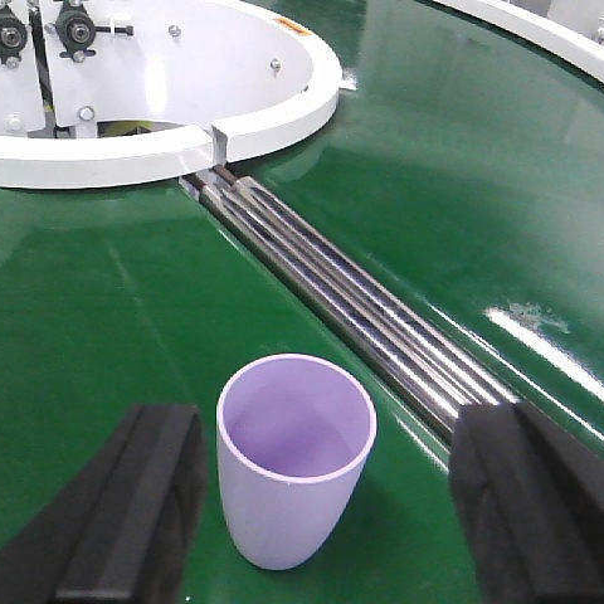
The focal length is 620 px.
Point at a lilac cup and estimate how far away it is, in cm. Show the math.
Position in the image: (296, 418)
Edges: (296, 354), (296, 565)
Apparent size = 565 - 354 = 211 px
Actual size ≈ 11.4 cm
Distance from the camera = focal length · actual size / apparent size = 620 · 11.4 / 211 = 33.5 cm
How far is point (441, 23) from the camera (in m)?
1.261
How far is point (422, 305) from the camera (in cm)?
54.9
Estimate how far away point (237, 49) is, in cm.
104.4
